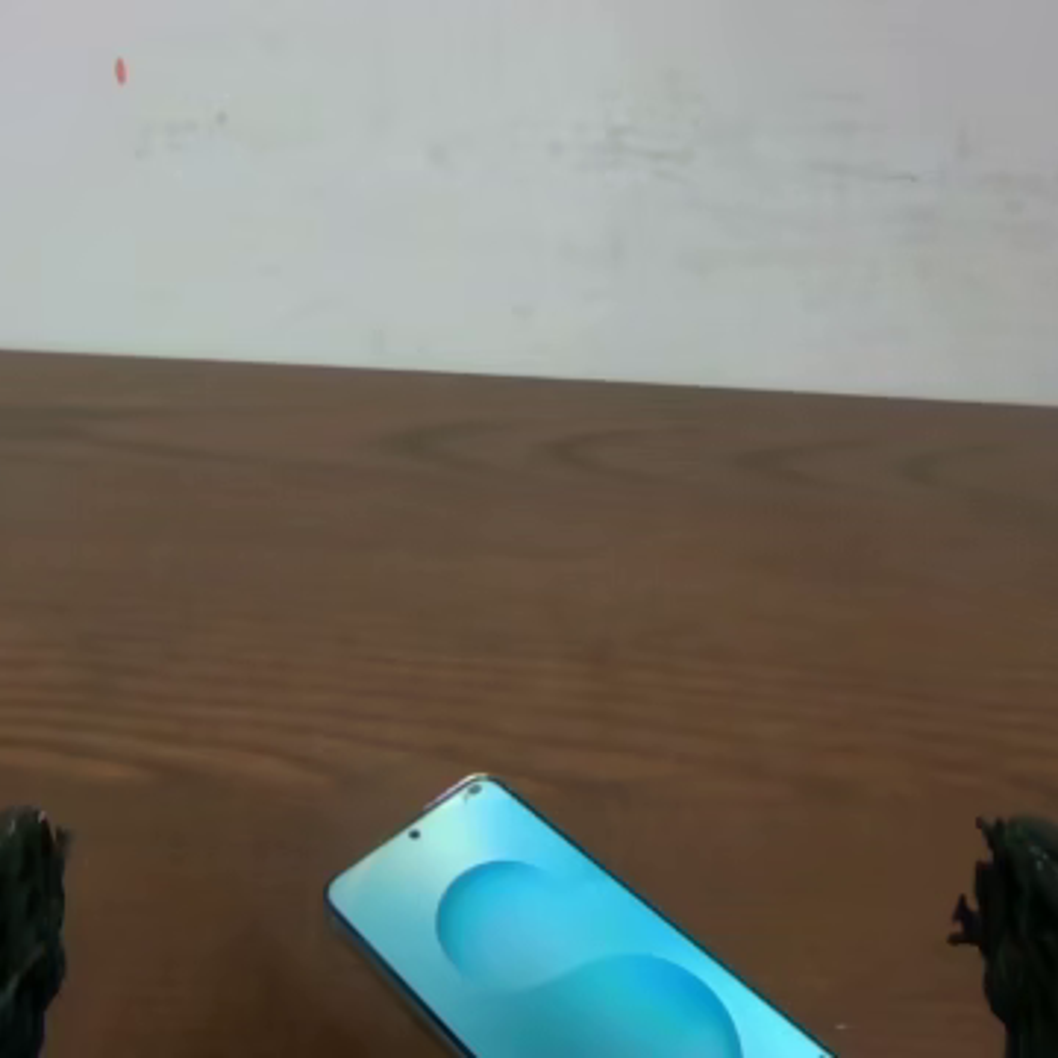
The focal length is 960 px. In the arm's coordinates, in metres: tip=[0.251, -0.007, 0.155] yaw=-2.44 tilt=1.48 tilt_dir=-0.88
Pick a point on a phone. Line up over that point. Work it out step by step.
Phone: pixel (548, 971)
Spot straight below the gripper: below the image
Error right in the image ≈ 0.021 m
Error up in the image ≈ 0.095 m
Image right, in the arm's axes = (cos(yaw), sin(yaw)) = (cos(-2.44), sin(-2.44)) = (-0.764, -0.645)
Image up, in the arm's axes = (-sin(yaw), cos(yaw)) = (0.645, -0.764)
Move = error right · image right + error up · image up = 0.021 · (-0.764, -0.645) + 0.095 · (0.645, -0.764) = (0.045, -0.086) m
Goal = tip + move = (0.251, -0.007) + (0.045, -0.086) = (0.296, -0.093) m
Distance to move = √(0.045² + (-0.086)²) = 0.097 m
Lined up already (within 0.02 m)? 0.097 ≥ 0.02, so no
